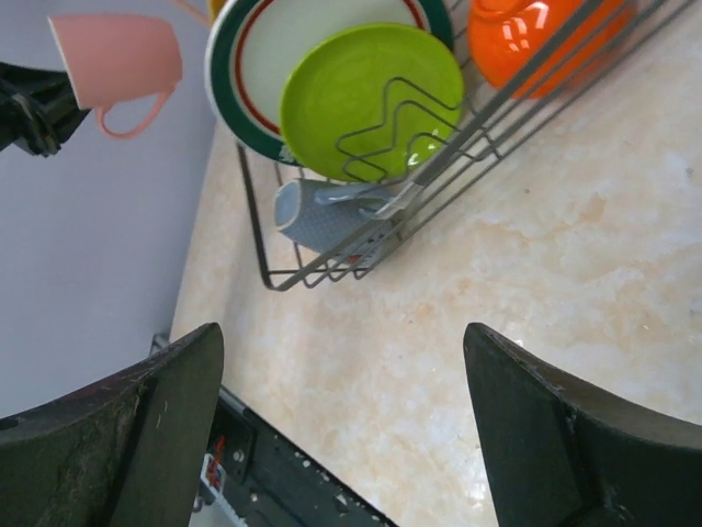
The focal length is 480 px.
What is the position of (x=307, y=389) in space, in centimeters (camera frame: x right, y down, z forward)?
(-4.7, 13.6, 51.5)

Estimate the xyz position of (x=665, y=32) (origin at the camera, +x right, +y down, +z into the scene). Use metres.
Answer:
(0.202, -0.148, 0.299)

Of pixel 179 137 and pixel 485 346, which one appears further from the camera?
pixel 179 137

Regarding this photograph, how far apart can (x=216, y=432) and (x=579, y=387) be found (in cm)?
61.1

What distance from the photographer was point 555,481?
3.26 inches

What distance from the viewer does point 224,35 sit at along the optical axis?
0.338 metres

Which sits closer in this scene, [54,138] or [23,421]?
[23,421]

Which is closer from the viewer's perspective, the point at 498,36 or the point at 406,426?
the point at 498,36

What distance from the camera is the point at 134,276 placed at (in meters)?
0.838

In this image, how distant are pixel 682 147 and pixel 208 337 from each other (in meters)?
0.296

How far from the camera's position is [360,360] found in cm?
46.0

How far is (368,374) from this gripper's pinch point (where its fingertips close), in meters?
0.312

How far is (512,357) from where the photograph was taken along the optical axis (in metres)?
0.110

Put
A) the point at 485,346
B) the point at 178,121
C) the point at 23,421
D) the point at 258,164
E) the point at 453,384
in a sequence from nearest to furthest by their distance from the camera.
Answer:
1. the point at 23,421
2. the point at 485,346
3. the point at 453,384
4. the point at 258,164
5. the point at 178,121

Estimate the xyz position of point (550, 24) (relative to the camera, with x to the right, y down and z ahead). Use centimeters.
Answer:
(12.4, -14.9, 29.3)

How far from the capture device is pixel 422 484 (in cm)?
38.1

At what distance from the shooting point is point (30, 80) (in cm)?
45.2

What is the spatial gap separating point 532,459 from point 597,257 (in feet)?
0.829

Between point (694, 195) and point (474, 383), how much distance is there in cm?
22.5

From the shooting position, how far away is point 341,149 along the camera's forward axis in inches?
15.65

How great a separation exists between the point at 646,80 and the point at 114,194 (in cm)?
76.8

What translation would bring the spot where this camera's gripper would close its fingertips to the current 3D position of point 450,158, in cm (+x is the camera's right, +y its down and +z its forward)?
(6.2, -8.5, 13.8)

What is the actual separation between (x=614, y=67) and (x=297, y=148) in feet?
0.789

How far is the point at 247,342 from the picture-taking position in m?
0.629

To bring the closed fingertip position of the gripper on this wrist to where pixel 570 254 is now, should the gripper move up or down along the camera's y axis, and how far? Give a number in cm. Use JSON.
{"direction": "up", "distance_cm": 2.8}

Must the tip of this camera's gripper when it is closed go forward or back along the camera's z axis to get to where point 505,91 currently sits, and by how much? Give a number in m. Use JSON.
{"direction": "forward", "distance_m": 0.109}

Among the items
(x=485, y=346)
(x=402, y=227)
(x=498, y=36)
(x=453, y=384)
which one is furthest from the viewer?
(x=402, y=227)
